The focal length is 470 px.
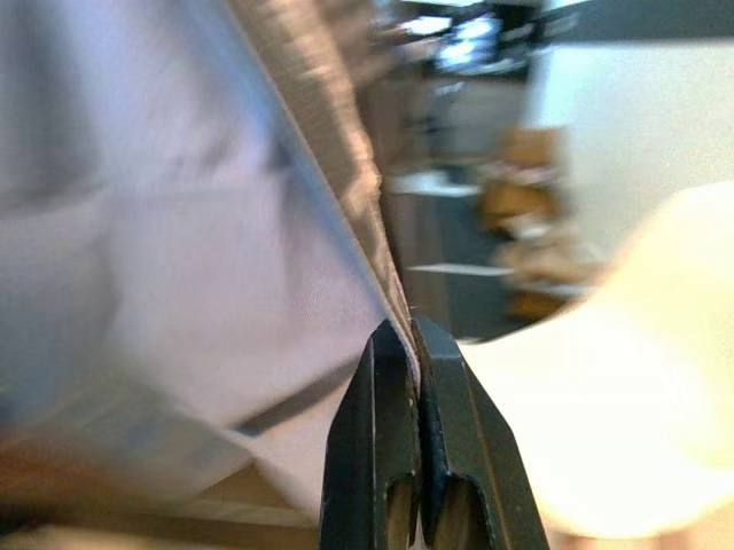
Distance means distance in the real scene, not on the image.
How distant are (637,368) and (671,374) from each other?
5.2 centimetres

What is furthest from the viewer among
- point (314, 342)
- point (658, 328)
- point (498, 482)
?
point (658, 328)

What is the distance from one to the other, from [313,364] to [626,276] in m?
0.889

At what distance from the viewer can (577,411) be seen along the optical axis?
776 millimetres

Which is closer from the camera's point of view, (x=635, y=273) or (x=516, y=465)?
(x=516, y=465)

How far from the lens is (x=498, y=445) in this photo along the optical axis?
71 mm

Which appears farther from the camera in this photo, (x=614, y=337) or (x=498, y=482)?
(x=614, y=337)

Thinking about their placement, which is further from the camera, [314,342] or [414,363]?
[314,342]

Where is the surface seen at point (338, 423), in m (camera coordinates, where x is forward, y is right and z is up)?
(0.075, -0.005, -0.025)

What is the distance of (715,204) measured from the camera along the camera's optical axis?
30.87 inches

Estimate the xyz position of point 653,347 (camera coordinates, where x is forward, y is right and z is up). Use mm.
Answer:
(798, 495, -139)

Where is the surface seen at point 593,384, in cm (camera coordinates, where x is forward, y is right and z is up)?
(82.2, 40.3, -20.8)

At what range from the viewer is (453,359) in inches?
3.27

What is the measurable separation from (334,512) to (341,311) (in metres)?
0.050

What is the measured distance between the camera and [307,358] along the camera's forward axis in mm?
120

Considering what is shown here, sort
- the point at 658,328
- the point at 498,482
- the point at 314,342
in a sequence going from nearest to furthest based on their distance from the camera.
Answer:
the point at 498,482, the point at 314,342, the point at 658,328

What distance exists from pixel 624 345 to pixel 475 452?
2.938ft

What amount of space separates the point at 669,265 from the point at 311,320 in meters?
0.881

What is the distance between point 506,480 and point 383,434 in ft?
0.062

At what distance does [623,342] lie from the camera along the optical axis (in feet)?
2.746

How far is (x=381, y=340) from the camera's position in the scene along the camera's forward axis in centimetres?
8.7

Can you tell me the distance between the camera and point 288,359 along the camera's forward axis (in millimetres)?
121

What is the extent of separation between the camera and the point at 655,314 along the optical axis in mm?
806
